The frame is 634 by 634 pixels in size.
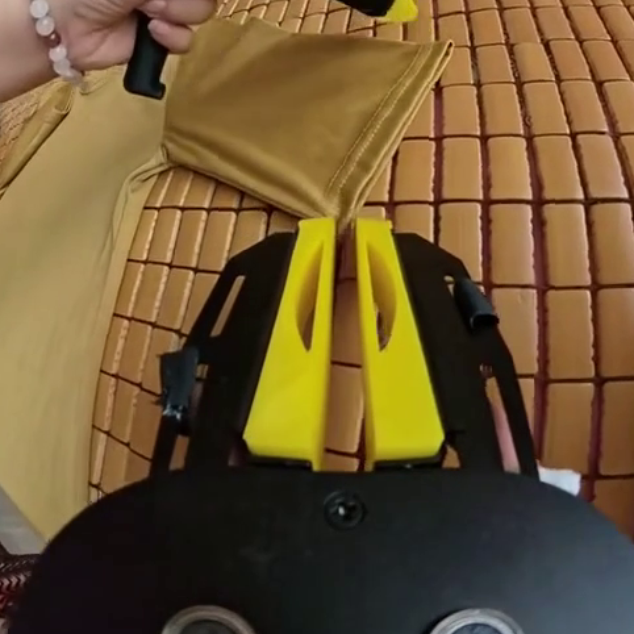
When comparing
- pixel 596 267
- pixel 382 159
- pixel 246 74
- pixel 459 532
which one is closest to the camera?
pixel 459 532

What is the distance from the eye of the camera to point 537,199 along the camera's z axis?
0.158 metres

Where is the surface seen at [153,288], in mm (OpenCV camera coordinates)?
(-115, -16, 250)

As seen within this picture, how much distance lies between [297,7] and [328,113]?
0.167 m

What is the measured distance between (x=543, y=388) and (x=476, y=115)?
15.3 cm

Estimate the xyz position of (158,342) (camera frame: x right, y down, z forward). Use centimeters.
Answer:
(-10.4, 2.0, 23.8)

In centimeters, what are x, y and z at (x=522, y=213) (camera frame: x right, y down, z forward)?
(10.2, -4.7, 16.0)

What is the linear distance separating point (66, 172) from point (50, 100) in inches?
11.40

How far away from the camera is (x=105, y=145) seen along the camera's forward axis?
344mm

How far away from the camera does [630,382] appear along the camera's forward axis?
0.128 metres

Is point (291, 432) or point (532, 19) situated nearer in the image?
point (291, 432)

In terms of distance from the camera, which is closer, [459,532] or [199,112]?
[459,532]

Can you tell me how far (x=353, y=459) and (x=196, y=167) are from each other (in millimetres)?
219

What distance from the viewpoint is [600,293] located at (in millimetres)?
139

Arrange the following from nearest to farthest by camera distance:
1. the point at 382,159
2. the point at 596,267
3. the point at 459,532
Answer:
1. the point at 459,532
2. the point at 596,267
3. the point at 382,159

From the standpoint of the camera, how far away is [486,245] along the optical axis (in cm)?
16.6

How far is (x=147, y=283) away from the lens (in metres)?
0.252

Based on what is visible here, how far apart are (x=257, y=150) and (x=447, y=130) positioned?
0.426 ft

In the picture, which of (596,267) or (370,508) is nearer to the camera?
(370,508)

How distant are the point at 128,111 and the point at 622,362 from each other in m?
0.482

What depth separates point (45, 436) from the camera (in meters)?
0.263

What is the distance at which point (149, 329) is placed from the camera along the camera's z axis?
0.243 m

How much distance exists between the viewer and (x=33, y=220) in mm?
368
